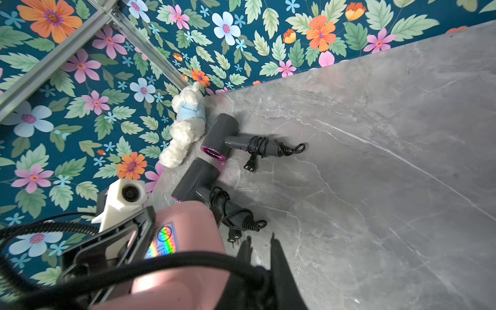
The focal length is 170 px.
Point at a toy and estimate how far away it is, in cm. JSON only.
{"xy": [188, 126], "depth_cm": 48.6}
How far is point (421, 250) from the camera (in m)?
0.224
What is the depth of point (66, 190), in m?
0.518
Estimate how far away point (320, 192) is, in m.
0.324
